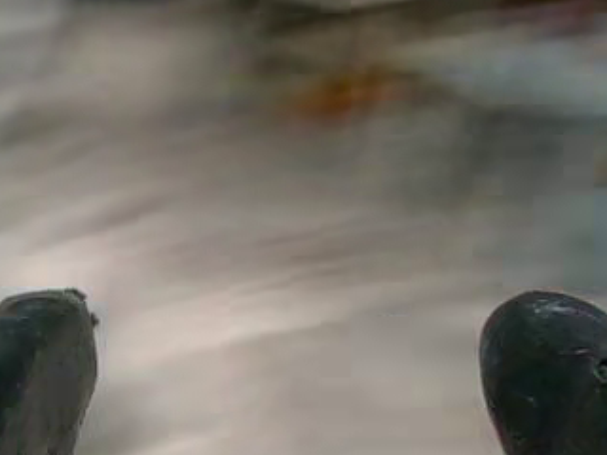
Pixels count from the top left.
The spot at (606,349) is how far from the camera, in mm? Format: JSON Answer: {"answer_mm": 78}
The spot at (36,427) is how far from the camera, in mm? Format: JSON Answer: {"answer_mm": 76}
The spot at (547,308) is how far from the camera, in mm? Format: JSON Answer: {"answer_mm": 92}
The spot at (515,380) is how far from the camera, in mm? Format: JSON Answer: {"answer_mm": 92}
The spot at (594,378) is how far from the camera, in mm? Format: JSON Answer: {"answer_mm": 75}
